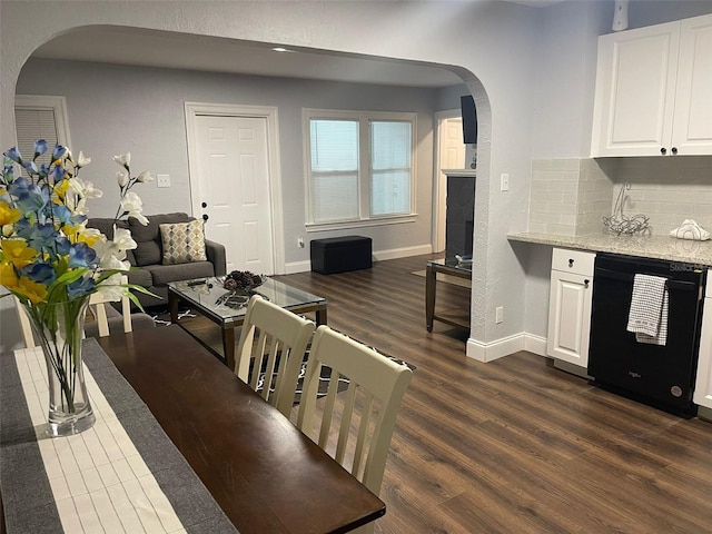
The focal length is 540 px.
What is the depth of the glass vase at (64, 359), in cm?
125.2
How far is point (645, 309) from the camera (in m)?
2.94
